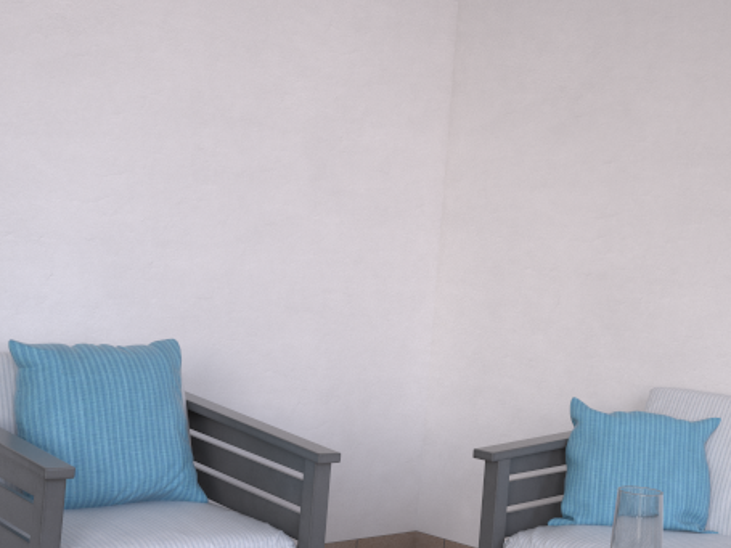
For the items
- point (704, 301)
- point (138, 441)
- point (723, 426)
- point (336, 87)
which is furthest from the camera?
point (336, 87)

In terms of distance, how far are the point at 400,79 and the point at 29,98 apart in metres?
1.44

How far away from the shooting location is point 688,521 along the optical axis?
12.7ft

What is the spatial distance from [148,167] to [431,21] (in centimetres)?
130

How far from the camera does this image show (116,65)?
415 cm

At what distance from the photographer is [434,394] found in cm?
513

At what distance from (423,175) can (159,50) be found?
119cm

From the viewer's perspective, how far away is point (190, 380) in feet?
14.5

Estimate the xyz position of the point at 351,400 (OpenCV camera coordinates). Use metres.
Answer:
(-0.05, 0.43, 4.90)

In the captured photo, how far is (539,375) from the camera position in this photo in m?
4.78

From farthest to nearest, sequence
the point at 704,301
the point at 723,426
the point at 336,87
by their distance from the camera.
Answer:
the point at 336,87, the point at 704,301, the point at 723,426

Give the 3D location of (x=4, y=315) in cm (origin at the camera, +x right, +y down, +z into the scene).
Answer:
(-99, 11, 398)

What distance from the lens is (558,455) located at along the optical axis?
4057 mm

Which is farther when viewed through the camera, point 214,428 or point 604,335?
point 604,335

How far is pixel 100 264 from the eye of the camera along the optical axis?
417 cm

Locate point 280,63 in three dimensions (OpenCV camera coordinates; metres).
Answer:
(-0.27, -0.68, 4.56)

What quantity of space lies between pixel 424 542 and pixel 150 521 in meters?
1.80

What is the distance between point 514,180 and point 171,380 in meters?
1.58

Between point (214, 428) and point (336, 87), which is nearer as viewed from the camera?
point (214, 428)

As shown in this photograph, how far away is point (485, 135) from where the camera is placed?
4989 millimetres

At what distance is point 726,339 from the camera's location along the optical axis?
4261 mm

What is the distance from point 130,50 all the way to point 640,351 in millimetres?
1821

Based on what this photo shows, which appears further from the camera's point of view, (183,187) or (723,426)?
(183,187)
